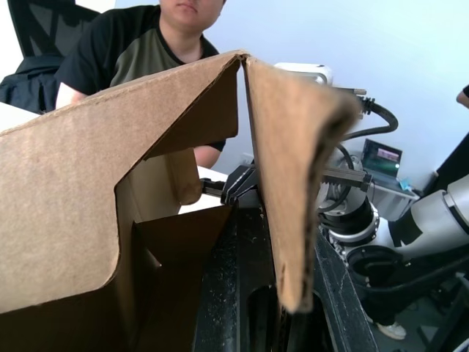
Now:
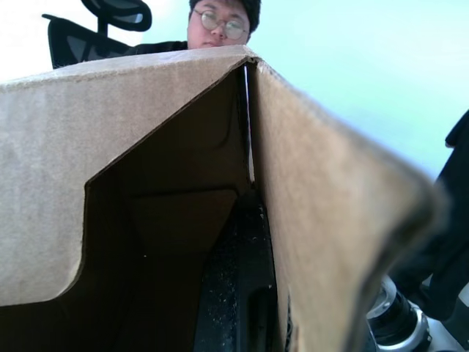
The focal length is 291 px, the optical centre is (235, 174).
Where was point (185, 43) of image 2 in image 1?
[158, 7]
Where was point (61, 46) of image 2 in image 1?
[25, 17]
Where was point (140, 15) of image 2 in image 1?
out of view
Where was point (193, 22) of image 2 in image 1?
out of view
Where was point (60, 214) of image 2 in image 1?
moved
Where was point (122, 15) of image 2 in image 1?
out of view
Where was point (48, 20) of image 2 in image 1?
out of view
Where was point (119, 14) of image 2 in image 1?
out of view
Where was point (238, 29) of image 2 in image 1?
out of view
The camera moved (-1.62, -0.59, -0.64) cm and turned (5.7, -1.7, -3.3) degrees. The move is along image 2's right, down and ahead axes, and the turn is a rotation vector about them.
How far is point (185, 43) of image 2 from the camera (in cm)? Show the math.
Same point in image 1: (158, 7)
Lens distortion: small
Corrected for the turn = (158, 7) rotated by (-5.7, 1.7, 3.3) degrees = (179, 41)
Parallax in x = 179 − 185 = -6 px, too small to triangulate
Depth ≈ 86.1 cm
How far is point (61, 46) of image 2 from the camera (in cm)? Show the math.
Same point in image 1: (25, 17)
Lens distortion: small
Corrected for the turn = (25, 17) rotated by (-5.7, 1.7, 3.3) degrees = (55, 45)
Parallax in x = 55 − 61 = -6 px, too small to triangulate
Depth ≈ 90.1 cm
